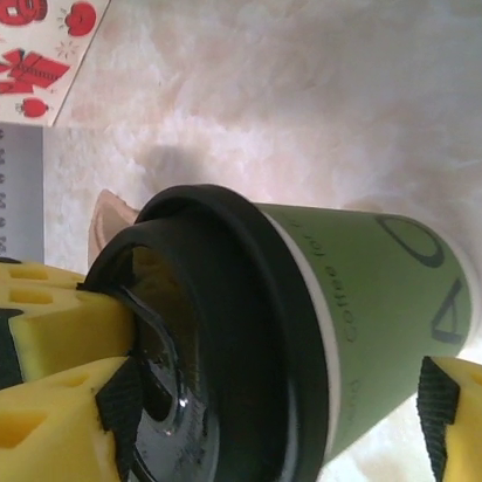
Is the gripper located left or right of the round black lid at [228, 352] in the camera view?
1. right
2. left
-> 1.
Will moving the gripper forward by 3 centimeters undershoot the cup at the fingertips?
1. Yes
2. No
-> 2.
